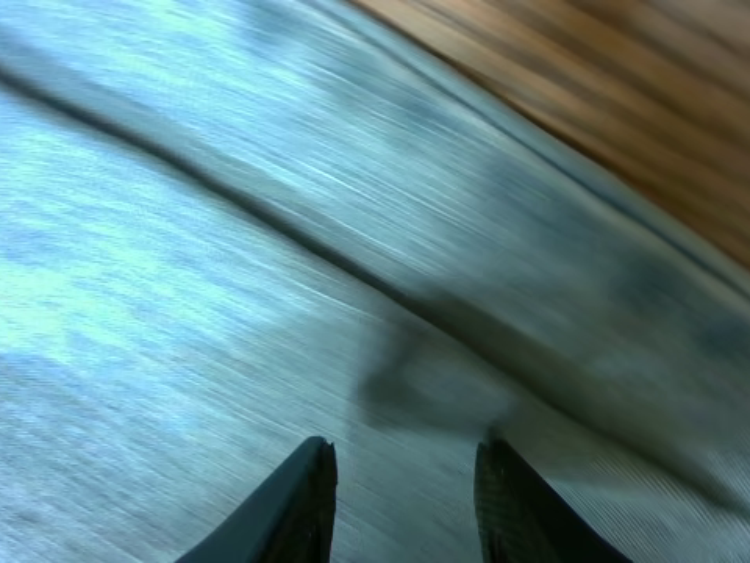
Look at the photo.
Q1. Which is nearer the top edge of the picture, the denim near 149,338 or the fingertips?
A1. The denim near 149,338.

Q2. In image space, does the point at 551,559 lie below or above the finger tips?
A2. Below.

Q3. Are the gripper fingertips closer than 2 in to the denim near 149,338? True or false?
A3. False.

